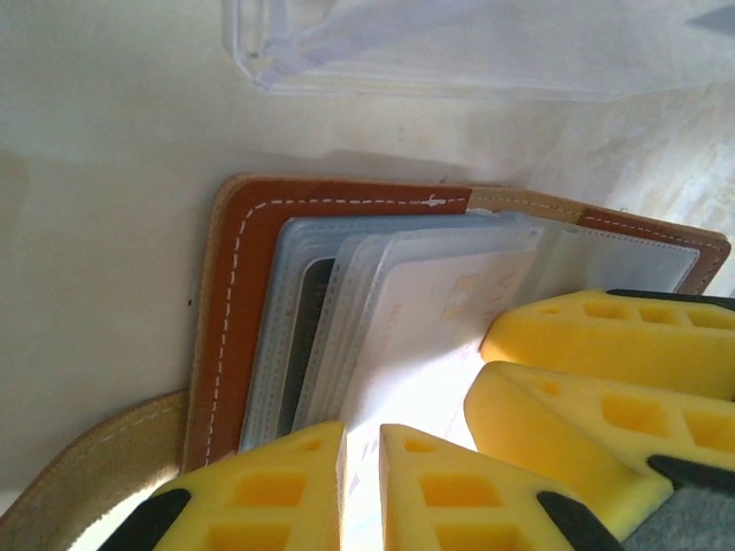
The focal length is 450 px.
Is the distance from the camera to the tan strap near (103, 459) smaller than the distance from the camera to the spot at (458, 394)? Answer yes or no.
Yes
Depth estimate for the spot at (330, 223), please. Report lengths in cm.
Depth: 7.5 cm.
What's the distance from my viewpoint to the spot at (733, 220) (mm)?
It's about 305 mm away.
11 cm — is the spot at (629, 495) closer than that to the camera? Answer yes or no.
Yes
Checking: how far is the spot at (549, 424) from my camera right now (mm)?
Around 81 mm.
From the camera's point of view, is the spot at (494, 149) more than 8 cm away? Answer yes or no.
Yes
